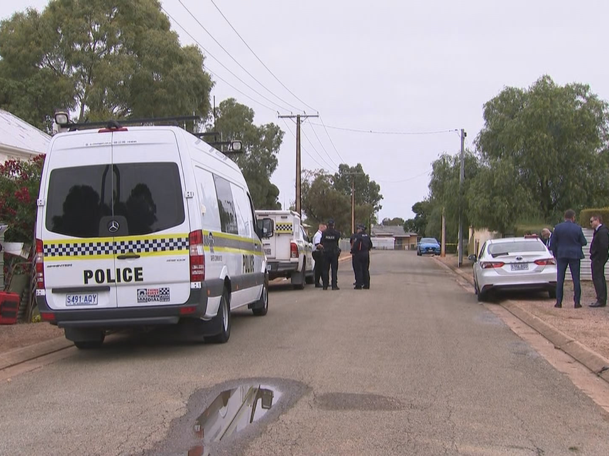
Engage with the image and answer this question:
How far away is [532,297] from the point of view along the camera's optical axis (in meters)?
16.9

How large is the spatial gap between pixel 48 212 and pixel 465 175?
3447 centimetres

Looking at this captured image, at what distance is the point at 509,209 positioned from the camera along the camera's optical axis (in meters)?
29.6

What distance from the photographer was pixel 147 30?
33276 mm

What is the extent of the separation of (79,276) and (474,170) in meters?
33.6

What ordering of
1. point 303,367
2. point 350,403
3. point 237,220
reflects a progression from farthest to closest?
1. point 237,220
2. point 303,367
3. point 350,403

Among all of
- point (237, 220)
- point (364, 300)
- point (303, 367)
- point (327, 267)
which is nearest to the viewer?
point (303, 367)

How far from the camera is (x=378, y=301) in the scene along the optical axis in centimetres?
1604

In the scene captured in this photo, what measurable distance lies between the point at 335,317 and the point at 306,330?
187 centimetres

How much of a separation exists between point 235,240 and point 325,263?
9765 mm

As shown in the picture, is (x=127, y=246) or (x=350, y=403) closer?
(x=350, y=403)

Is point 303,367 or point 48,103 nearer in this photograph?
point 303,367

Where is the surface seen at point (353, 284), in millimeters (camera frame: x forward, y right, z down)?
(22609, 1569, 1820)

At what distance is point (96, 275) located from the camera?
8214 millimetres

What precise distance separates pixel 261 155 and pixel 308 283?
3807cm

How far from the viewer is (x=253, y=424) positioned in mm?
5580

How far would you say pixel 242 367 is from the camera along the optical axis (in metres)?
7.88

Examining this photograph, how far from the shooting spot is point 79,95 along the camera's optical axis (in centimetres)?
3360

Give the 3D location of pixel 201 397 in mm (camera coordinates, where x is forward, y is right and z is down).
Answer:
(6480, -958, 1579)

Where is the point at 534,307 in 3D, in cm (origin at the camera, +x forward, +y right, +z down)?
(1417, 460, 160)

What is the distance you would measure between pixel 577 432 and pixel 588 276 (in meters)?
17.8

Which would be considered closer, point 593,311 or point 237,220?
point 237,220

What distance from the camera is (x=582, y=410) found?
20.7 ft
